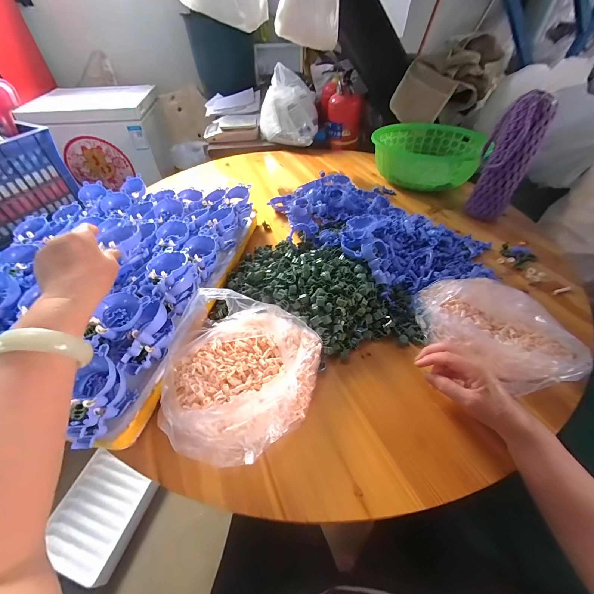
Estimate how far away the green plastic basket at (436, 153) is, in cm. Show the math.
Edge pixels: (371, 139), (487, 139)
Actual span: about 37.8 cm
Apparent span = 487 - 371 = 116 px
Focal length: about 270 px
Distance = focal length * actual span / apparent span = 270 * 37.8 / 116 = 88.0 cm
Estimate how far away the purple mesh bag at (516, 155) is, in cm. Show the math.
Edge pixels: (541, 90), (474, 218)
Actual span: about 33.8 cm
Apparent span = sqrt((541 - 474)^2 + (218 - 90)^2) = 144 px
Distance = focal length * actual span / apparent span = 270 * 33.8 / 144 = 63.4 cm
